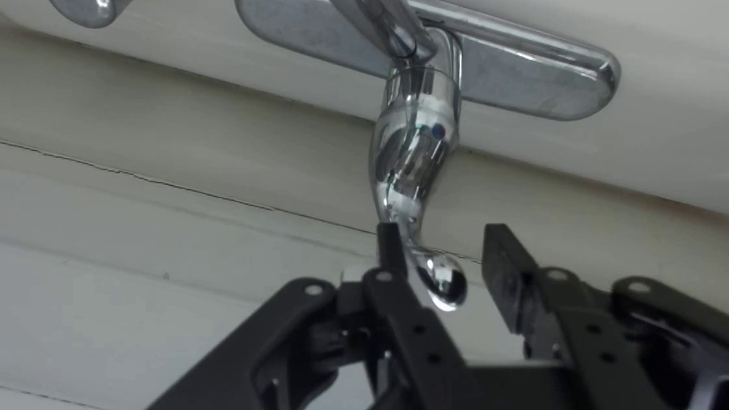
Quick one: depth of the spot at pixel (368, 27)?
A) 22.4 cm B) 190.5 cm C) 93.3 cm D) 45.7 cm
A) 22.4 cm
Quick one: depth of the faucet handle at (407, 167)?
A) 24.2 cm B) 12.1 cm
A) 24.2 cm
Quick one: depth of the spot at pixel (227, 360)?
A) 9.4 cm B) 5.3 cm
A) 9.4 cm
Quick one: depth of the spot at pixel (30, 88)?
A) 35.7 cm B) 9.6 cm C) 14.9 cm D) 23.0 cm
A) 35.7 cm
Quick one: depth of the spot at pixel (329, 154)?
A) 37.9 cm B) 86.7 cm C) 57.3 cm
A) 37.9 cm
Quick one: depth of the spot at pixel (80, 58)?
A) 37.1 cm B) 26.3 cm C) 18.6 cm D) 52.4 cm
A) 37.1 cm
